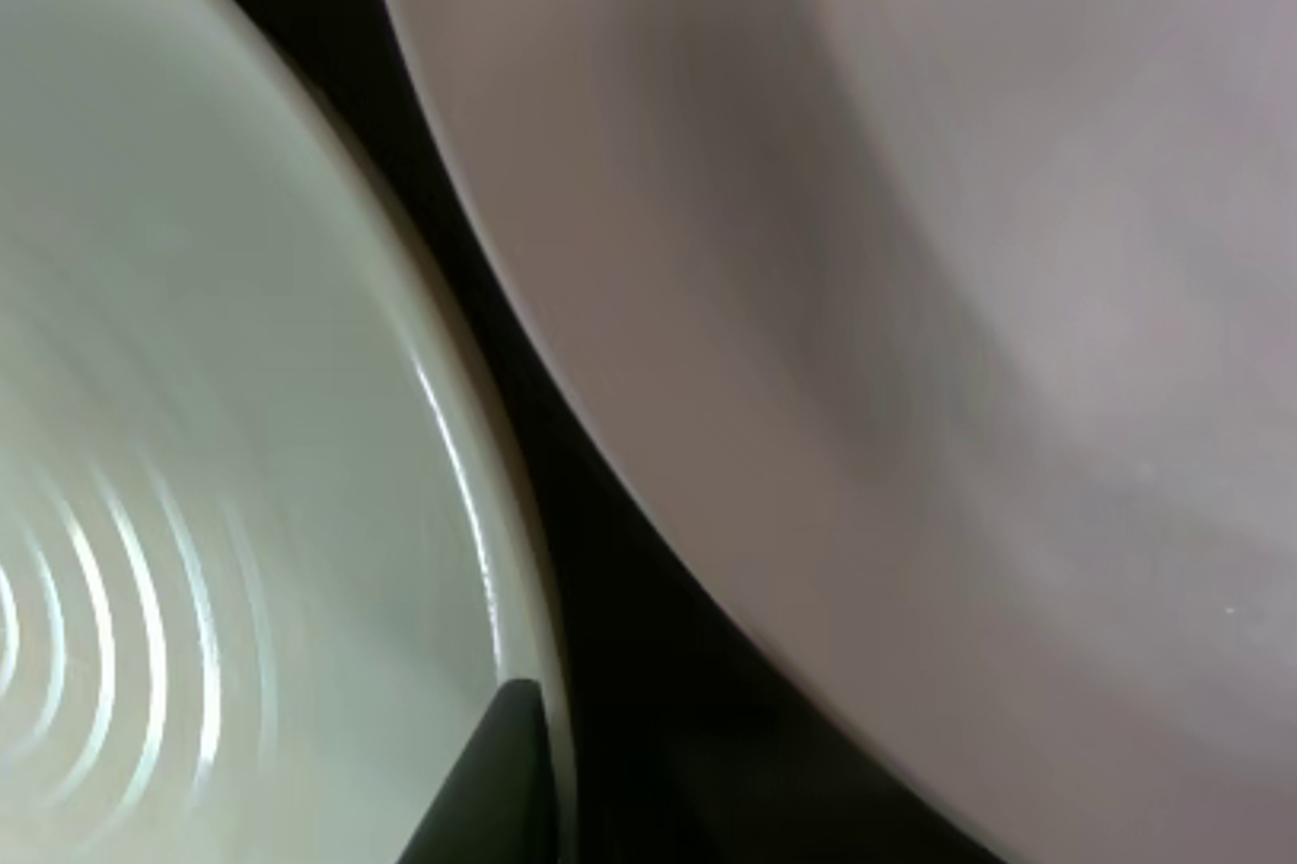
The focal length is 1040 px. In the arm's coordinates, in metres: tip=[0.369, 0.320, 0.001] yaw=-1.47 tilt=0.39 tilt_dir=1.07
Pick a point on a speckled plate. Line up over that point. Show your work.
Speckled plate: at (1085, 266)
Going straight down, the gripper lands at: (584, 700)
Error right in the image ≈ 0.040 m
Error up in the image ≈ 0.044 m
Image right, in the arm's axes = (cos(yaw), sin(yaw)) = (cos(-1.47), sin(-1.47)) = (0.101, -0.995)
Image up, in the arm's axes = (-sin(yaw), cos(yaw)) = (0.995, 0.101)
Move = error right * image right + error up * image up = 0.040 * (0.101, -0.995) + 0.044 * (0.995, 0.101) = (0.048, -0.035) m
Target = tip + move = (0.369, 0.320) + (0.048, -0.035) = (0.417, 0.285) m
Length of the move = sqrt(0.048^2 + (-0.035)^2) = 0.059 m
Already lined up (within 0.02 m)? 0.059 >= 0.02, so no
